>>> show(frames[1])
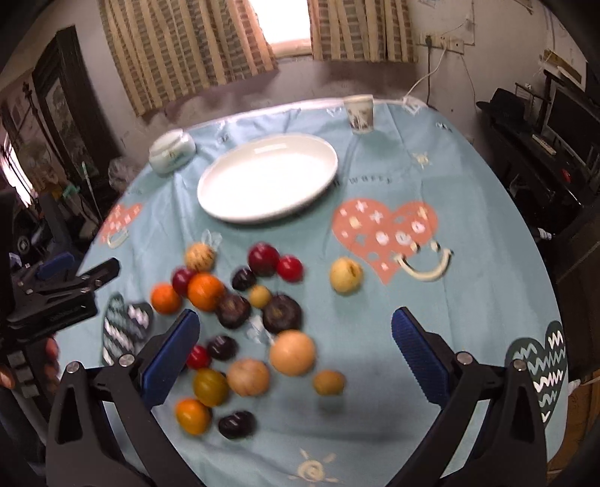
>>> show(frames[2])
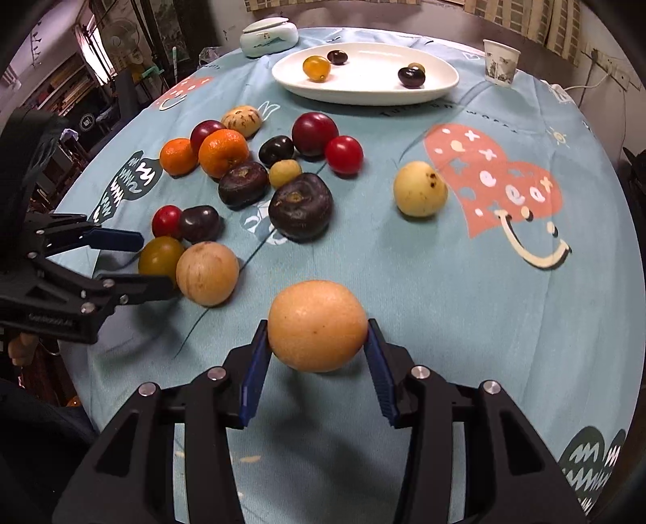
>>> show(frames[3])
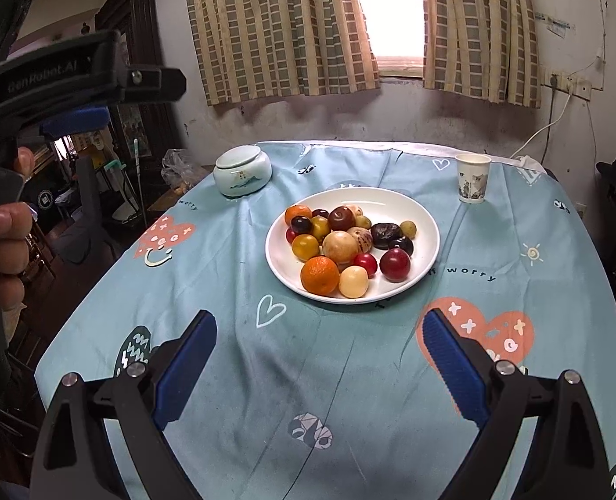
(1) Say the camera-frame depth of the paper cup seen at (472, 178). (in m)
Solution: It's about 0.402 m away.
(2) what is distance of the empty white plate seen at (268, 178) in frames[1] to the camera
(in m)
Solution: Approximately 0.409 m.
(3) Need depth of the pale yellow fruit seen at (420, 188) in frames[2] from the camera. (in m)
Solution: About 0.139 m from the camera.
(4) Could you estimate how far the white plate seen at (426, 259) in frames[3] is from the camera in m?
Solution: Roughly 0.336 m from the viewpoint.
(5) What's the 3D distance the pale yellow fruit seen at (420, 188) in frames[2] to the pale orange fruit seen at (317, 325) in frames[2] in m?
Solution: About 0.104 m apart.
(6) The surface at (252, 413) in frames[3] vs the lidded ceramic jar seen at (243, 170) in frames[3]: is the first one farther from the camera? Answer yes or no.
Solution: No.
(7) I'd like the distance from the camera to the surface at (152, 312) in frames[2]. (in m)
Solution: Maybe 0.154 m.
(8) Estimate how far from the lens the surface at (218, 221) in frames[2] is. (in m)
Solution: Its depth is about 0.172 m.
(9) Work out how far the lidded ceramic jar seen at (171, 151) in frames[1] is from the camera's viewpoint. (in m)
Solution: Roughly 0.483 m.
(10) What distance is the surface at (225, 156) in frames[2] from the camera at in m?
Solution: I'd say 0.184 m.
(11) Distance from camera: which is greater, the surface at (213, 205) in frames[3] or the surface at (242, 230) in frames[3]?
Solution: That would be the surface at (213, 205) in frames[3].
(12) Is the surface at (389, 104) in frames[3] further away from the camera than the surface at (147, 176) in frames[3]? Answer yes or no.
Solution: No.
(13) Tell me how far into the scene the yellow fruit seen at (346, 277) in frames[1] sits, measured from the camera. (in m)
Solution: Maybe 0.235 m.
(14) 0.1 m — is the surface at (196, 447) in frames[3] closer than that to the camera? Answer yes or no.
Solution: No.
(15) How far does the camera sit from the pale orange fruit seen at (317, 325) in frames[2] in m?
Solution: Close to 0.096 m.
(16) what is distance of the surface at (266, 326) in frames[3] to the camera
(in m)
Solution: Approximately 0.327 m.
